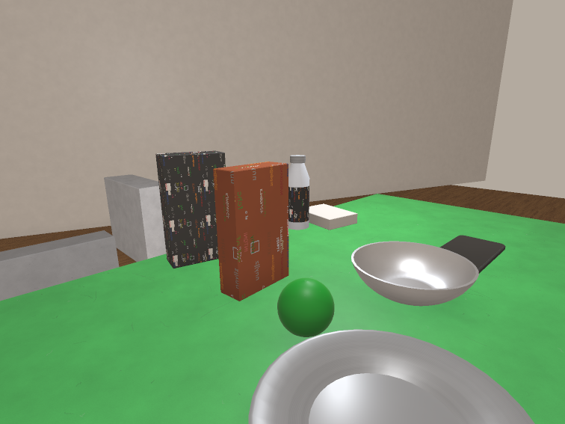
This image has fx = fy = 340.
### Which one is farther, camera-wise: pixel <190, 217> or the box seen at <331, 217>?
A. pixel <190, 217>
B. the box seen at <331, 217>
B

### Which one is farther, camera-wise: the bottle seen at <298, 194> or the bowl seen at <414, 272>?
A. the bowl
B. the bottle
B

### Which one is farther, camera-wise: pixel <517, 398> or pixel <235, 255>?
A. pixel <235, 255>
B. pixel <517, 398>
A

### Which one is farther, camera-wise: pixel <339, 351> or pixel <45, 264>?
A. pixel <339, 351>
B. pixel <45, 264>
B

